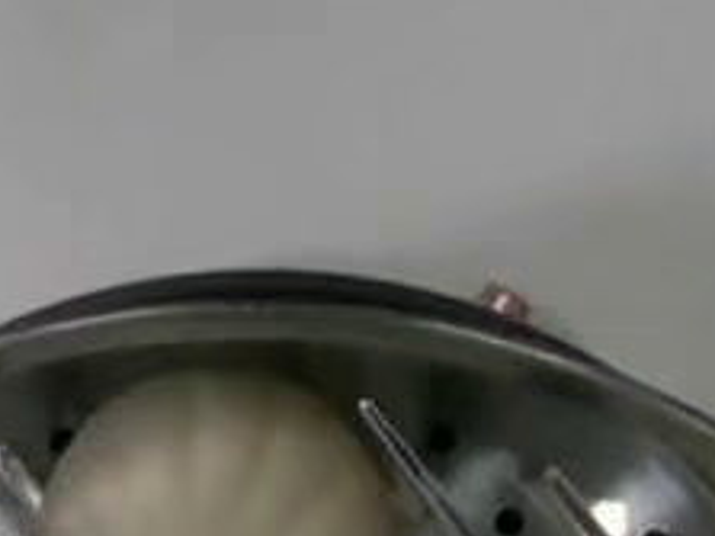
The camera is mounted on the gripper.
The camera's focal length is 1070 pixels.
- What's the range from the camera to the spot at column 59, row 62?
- around 38.2 cm
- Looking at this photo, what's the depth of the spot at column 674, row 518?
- around 24.4 cm
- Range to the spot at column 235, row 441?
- around 20.3 cm
